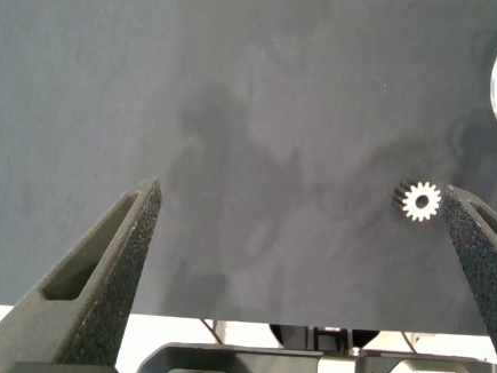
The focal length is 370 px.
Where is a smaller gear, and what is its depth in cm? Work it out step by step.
Position in the image: (416, 198)
Endpoints: (417, 183), (417, 220)
Apparent span = 220 - 183 = 37 px
True span ~ 3.8 cm
Depth = focal length * true span / apparent span = 370 * 3.8 / 37 = 38.0 cm
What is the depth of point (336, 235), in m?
0.407
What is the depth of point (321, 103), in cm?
36.7
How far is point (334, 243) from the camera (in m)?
0.409
